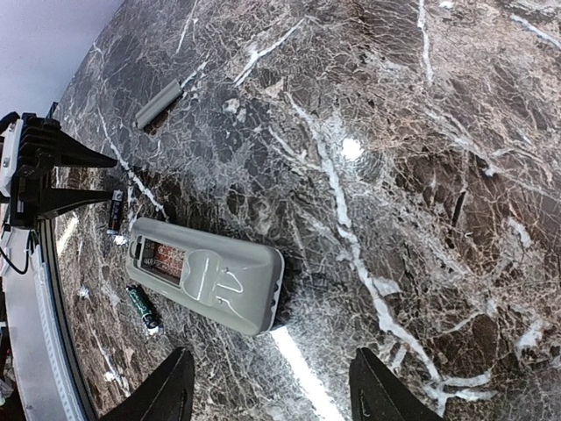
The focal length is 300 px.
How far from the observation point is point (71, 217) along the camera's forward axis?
339 millimetres

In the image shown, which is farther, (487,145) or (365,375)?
(487,145)

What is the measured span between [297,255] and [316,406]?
3.28 inches

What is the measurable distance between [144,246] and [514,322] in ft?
0.73

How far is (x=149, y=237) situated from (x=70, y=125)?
1.254 feet

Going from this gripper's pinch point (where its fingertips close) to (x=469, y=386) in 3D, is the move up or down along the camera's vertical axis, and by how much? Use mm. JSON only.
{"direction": "down", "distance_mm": 27}

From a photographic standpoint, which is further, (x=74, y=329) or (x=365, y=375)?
(x=74, y=329)

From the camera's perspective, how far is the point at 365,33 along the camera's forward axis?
0.515 feet

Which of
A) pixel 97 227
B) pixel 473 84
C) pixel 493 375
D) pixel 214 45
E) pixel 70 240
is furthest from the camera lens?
pixel 70 240

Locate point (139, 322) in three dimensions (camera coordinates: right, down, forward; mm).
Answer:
(-110, 92, 221)

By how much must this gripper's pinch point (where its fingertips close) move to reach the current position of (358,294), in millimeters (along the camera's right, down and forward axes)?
(41, -12, 43)

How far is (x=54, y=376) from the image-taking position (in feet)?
1.05

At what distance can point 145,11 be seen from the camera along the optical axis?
1.164 feet

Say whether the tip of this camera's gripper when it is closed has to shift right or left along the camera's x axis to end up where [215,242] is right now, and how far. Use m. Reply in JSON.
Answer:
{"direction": "left", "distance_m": 0.032}

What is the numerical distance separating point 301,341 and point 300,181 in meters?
0.09

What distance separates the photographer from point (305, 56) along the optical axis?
178 millimetres

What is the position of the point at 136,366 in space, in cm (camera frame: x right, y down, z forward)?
(-11.7, 13.3, 21.7)

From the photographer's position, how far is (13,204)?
0.18 meters

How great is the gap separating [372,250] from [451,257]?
1.49 inches

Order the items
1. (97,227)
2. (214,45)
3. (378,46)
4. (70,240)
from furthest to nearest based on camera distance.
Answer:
1. (70,240)
2. (97,227)
3. (214,45)
4. (378,46)

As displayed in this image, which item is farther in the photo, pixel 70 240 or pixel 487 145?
pixel 70 240

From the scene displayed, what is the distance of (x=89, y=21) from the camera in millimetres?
450

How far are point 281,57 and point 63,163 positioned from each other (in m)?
0.22

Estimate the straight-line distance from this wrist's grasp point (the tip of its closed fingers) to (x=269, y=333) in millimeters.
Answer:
66

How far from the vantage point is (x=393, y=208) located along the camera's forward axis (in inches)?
5.30

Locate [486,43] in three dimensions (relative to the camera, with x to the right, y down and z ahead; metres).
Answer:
(0.116, -0.091, 0.116)

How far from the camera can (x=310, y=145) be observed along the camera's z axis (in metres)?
0.17
